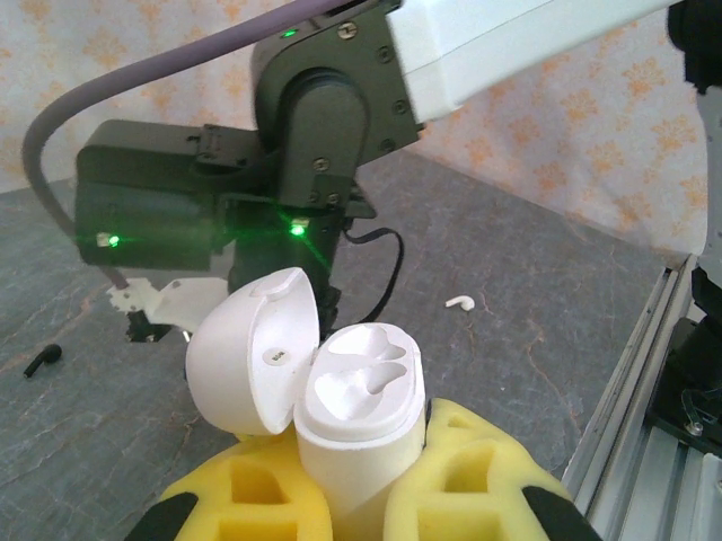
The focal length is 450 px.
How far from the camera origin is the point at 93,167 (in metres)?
0.192

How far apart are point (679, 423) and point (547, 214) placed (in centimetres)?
41.2

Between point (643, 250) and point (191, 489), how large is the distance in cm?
77.5

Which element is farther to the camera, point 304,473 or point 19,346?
point 19,346

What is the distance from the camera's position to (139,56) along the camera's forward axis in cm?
64.3

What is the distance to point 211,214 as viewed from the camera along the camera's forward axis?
0.207 meters

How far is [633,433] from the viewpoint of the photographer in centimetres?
39.6

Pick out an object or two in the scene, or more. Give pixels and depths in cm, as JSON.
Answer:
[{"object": "black earbud", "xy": [43, 360], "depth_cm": 36.5}, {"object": "white charging case", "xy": [359, 411], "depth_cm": 7.2}]

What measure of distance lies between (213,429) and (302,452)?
1.011 feet

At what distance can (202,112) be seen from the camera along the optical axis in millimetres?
762

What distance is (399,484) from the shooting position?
0.210 feet

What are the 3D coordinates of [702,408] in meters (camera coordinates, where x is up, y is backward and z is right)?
(-0.130, -0.416, 0.328)

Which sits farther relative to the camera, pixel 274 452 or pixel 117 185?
pixel 117 185

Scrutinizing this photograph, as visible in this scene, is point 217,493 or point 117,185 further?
point 117,185

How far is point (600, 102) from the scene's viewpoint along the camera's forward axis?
693mm

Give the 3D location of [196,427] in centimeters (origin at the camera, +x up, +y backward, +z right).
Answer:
(-12.1, -34.2, -12.3)

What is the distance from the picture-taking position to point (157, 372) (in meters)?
0.379

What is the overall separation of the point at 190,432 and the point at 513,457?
322 mm
